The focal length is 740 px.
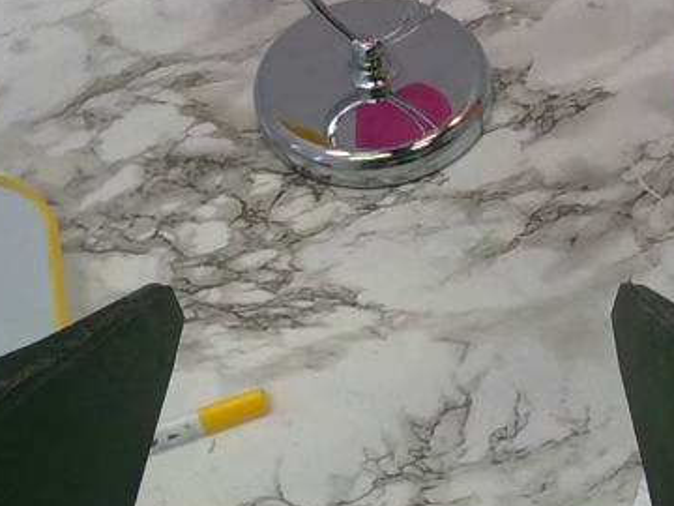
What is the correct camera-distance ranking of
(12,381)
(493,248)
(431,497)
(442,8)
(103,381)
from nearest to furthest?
(12,381) < (103,381) < (431,497) < (493,248) < (442,8)

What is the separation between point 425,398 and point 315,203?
132 millimetres

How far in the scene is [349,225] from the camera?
40.9 cm

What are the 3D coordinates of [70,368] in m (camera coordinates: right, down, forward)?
(-0.038, 0.016, 0.111)

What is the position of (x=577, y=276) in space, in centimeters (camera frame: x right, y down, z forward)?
(12.5, 1.2, 37.1)

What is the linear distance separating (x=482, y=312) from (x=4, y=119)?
330 mm

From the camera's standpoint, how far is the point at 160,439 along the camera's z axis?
35.3cm

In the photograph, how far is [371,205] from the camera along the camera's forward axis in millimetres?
415

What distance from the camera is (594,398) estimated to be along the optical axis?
0.337m

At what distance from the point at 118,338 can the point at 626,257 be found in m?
0.310

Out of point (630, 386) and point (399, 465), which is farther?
point (399, 465)

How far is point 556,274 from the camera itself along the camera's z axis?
1.227 feet

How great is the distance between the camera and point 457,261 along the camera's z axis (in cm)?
38.7

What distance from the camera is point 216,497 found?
0.341 m

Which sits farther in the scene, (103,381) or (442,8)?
(442,8)

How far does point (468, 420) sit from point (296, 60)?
0.242m

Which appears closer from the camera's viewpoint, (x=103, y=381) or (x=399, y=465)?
(x=103, y=381)

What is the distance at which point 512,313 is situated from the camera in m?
0.366

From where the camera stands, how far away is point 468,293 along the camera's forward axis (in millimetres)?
376

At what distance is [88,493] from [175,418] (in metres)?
0.244

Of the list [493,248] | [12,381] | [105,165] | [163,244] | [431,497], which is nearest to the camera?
[12,381]

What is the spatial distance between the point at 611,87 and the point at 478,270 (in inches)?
6.24

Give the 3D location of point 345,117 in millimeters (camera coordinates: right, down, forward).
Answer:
(5, -79, 425)
